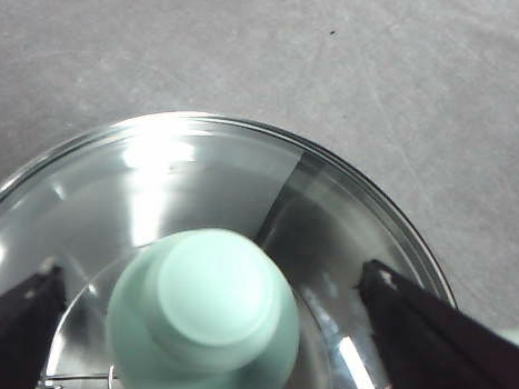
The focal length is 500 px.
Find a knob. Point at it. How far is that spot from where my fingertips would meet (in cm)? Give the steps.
Where the fingertips would meet: pixel (218, 278), depth ≈ 12.3 cm
Knob: pixel (203, 319), depth ≈ 10.8 cm
Forward = object depth - fingertip depth = 10.8 - 12.3 = -1.5 cm
Right of the fingertips ≈ -0.3 cm
Down from the fingertips ≈ 0.5 cm
Straight-line distance = sqrt(forward^2 + right^2 + down^2) = sqrt((-1.5)^2 + (-0.3)^2 + 0.5^2) = 1.6 cm
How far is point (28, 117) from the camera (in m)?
0.353
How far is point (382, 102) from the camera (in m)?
0.392
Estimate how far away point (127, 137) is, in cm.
17.6
